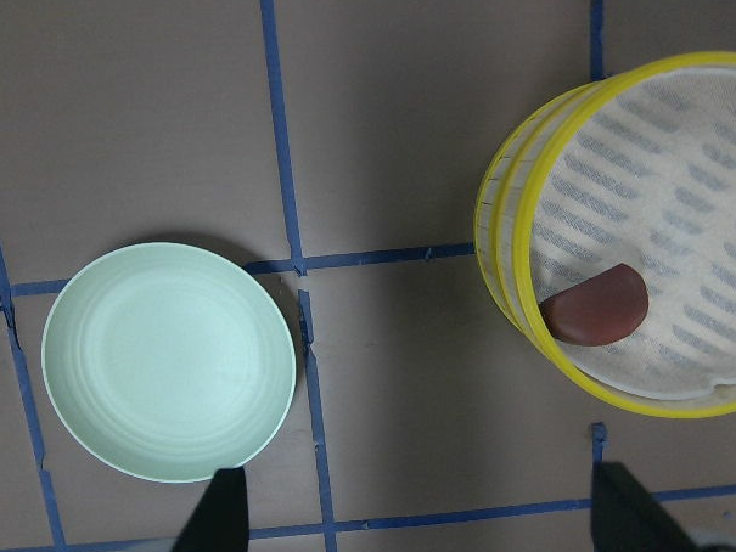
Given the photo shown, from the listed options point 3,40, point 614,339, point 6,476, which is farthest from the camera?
point 6,476

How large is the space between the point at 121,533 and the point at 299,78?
422 mm

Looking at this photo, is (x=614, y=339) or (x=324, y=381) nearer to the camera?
(x=614, y=339)

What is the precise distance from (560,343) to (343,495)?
0.806ft

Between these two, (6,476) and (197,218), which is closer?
(197,218)

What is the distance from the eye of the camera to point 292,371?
1.467 ft

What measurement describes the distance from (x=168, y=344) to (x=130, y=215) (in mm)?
108

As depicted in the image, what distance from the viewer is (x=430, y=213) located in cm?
45.2

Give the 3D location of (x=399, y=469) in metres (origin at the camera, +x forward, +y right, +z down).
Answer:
(0.493, 0.028, 0.170)

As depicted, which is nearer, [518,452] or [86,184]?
[86,184]

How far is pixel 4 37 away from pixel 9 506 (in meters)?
0.393

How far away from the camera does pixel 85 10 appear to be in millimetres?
423

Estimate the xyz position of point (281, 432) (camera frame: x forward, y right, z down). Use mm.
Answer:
(486, -74, 135)

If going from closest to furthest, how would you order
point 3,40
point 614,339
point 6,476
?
1. point 614,339
2. point 3,40
3. point 6,476

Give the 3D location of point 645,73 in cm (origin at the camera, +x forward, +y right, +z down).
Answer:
(31.6, 15.6, -11.4)

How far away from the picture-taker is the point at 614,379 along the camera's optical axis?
376mm

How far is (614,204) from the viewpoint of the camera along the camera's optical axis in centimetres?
36.6

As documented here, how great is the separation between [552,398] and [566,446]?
0.156ft

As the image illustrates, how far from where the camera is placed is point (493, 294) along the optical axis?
1.448 feet

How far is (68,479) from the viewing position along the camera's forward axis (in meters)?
0.492

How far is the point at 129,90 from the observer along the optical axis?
1.421 ft

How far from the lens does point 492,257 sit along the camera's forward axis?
1.307ft

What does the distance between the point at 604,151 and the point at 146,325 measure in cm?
36.6
